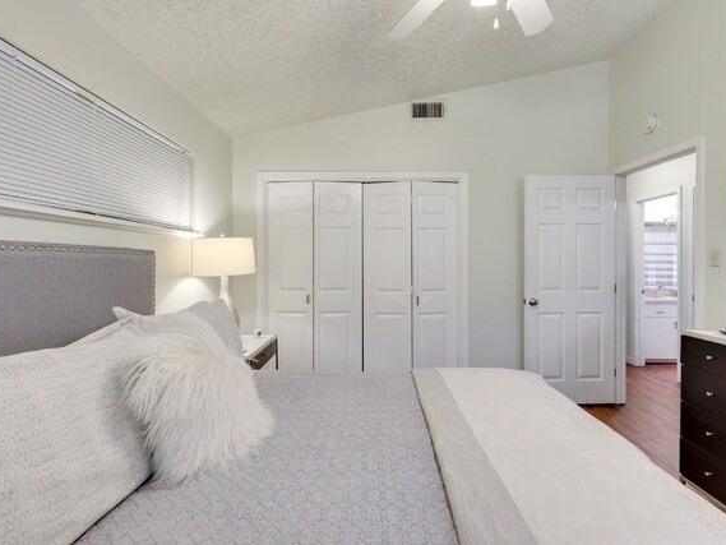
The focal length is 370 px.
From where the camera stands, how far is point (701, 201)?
229 centimetres

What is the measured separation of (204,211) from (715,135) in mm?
3407

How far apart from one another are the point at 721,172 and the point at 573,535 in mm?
2473

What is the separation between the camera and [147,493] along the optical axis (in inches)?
37.1

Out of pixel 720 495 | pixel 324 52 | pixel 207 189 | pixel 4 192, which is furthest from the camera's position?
pixel 207 189

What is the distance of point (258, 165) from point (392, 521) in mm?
3199

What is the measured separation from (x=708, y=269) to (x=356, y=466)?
251 centimetres

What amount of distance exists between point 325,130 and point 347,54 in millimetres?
978

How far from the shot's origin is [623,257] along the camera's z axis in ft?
10.5

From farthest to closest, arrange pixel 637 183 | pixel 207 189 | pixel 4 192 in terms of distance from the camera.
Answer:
1. pixel 637 183
2. pixel 207 189
3. pixel 4 192

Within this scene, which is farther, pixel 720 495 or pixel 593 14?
pixel 593 14

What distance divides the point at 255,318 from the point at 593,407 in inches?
122

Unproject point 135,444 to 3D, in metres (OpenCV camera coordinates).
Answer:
(-0.58, 0.44, 0.97)

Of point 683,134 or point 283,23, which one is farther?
point 683,134

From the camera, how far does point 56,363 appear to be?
0.88 m

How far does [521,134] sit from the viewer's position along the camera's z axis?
334 centimetres

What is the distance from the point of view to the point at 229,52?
2.18 m

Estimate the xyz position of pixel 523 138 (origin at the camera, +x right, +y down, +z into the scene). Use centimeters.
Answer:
(146, -121, 334)

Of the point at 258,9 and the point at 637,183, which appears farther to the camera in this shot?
the point at 637,183

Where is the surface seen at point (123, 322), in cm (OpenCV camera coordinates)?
(-86, 18, 136)

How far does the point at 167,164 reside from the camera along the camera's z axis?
2.32 m

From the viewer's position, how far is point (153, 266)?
203 centimetres

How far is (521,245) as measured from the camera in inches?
132
